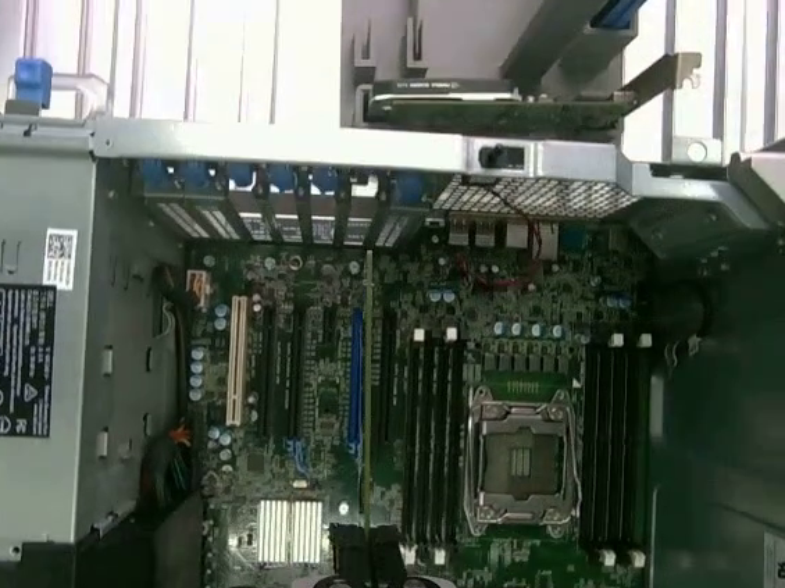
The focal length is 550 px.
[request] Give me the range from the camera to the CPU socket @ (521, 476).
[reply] ~14.8 inches
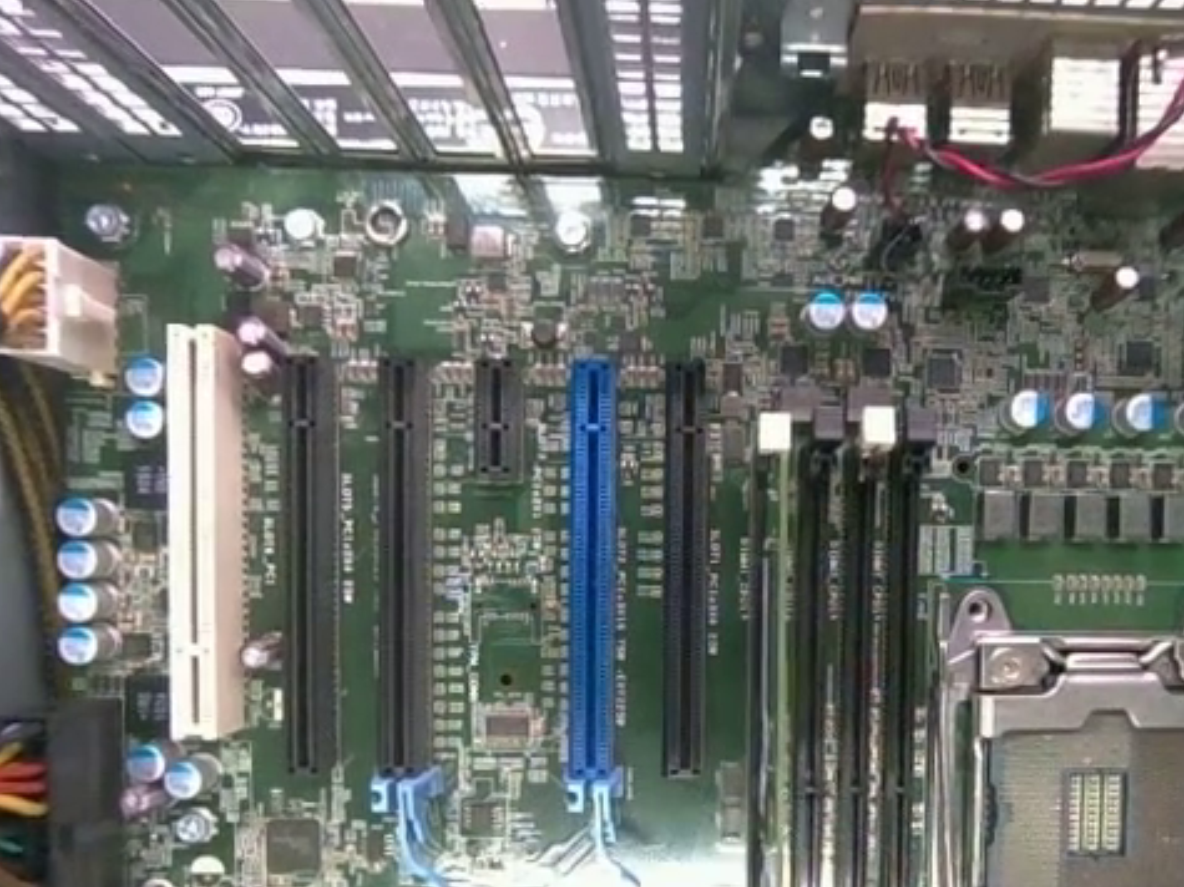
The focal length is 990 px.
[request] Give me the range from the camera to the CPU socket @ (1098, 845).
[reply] ~9.0 inches
